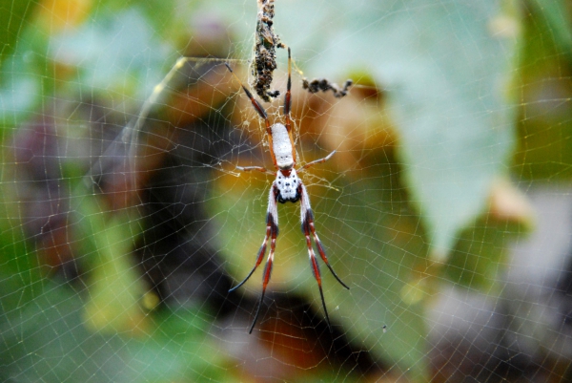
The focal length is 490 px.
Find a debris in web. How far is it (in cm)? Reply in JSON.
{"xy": [327, 86], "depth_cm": 12.6}
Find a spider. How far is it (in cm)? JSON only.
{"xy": [286, 193], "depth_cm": 16.7}
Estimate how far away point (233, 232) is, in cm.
14.2
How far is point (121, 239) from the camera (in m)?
0.134
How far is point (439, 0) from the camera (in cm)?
13.2
